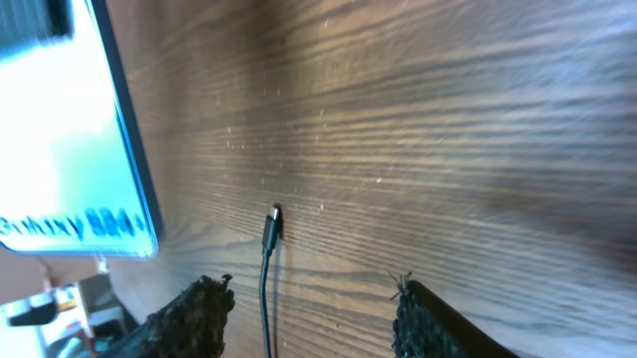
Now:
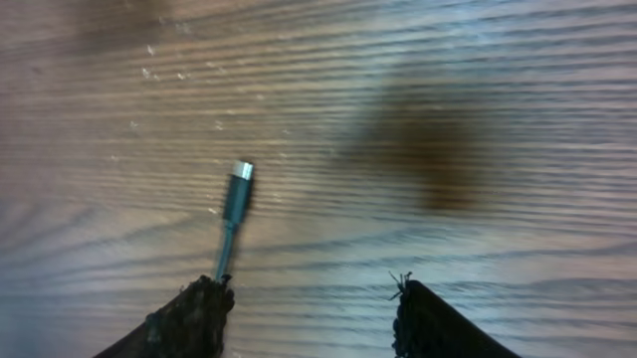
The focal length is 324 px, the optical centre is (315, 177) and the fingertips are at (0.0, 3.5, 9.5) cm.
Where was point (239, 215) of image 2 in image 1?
[271, 243]
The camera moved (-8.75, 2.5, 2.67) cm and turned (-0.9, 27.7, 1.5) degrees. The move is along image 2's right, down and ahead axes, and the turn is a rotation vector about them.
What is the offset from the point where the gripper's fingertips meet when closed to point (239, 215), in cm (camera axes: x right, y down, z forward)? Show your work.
In image 1: (271, 243)
Lens distortion: small
With the camera's turn undone = (271, 243) rotated by (0.9, -27.7, -1.5) degrees = (87, 255)
Disparity in x = 87 - 239 = -152 px
Pixels from centre = 87 - 315 = -228 px
Depth = (focal length * move right - pixels from centre * move ahead) / disparity = (324 * (-8.75) - (-228) * 2.67) / (-152) = (-2835 - (-608.76)) / (-152) = -2226.24 / (-152) = 14.6 cm
Right of the camera = (x - centre x) * depth / focal length = (239 - 315) * 14.6 / 324 = -3.4 cm
Down from the camera = (y - centre y) * depth / focal length = (215 - 177) * 14.6 / 324 = 1.7 cm
From the fingertips = (right, down, depth) - fingertips = (-3.4, 1.7, 14.6) - (0.0, 3.5, 9.5) = (-3.4, -1.8, 5.1) cm
Between the fingers? no
